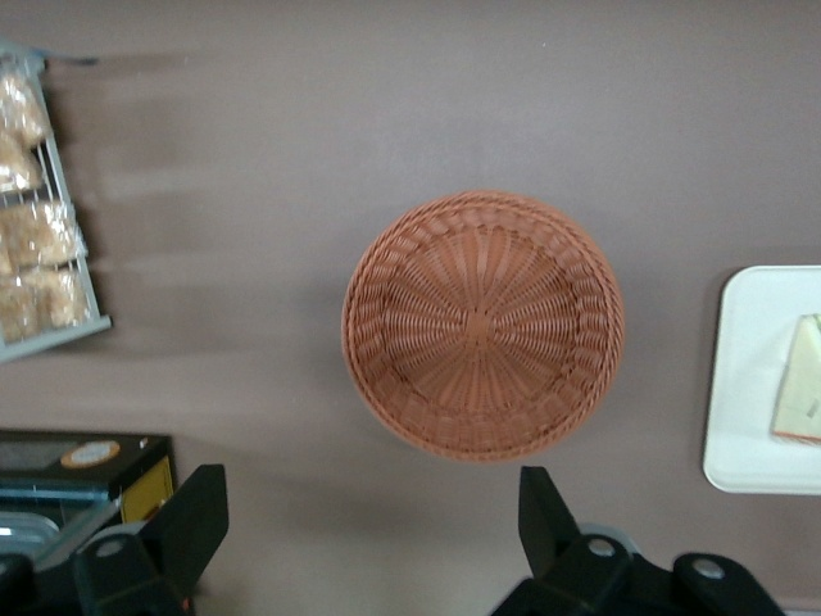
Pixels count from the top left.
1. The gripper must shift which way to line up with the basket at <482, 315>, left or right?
Right
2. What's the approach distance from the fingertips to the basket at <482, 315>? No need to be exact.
40cm
